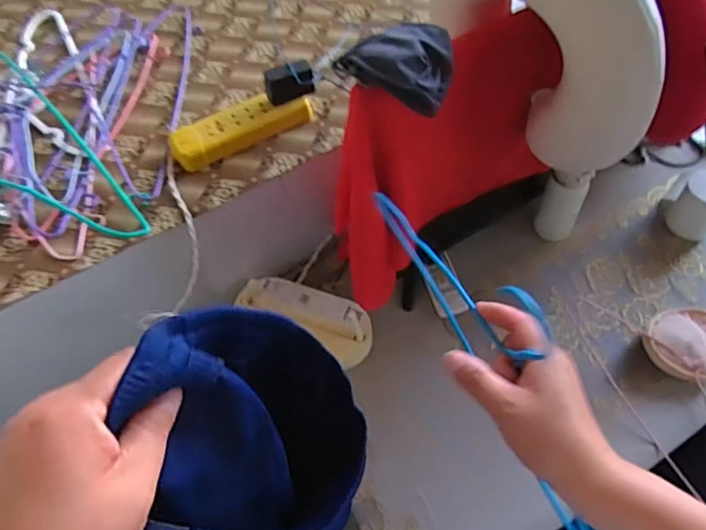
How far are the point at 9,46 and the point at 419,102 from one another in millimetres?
810

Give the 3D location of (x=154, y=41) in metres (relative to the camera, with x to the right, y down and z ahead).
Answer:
(-0.327, -0.375, 0.966)

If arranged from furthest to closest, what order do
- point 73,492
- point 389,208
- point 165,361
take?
1. point 389,208
2. point 165,361
3. point 73,492

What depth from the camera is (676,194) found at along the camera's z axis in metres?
0.978

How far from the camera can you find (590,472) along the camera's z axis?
32.0 cm

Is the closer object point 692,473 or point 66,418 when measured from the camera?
point 66,418

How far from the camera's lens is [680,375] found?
0.808 metres

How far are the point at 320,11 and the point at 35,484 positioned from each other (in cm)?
93.9

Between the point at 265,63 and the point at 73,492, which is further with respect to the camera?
the point at 265,63

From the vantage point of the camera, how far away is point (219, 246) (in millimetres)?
876

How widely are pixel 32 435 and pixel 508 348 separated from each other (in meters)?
0.285

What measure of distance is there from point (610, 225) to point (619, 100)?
49.5 cm

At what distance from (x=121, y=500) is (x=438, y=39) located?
0.475 meters

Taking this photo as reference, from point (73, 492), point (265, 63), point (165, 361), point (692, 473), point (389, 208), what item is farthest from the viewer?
point (265, 63)

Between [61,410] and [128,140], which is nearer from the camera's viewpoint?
[61,410]

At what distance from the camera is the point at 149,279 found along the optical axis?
782mm

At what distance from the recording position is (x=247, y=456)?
33.5 cm

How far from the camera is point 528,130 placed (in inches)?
28.07

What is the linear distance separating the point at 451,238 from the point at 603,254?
27.9 cm

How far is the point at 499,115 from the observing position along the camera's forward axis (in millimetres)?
694

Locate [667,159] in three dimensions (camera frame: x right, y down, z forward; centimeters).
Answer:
(64.1, -21.5, 107.3)

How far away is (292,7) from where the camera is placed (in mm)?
1006

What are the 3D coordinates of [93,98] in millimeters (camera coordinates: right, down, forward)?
(-393, -257, 897)
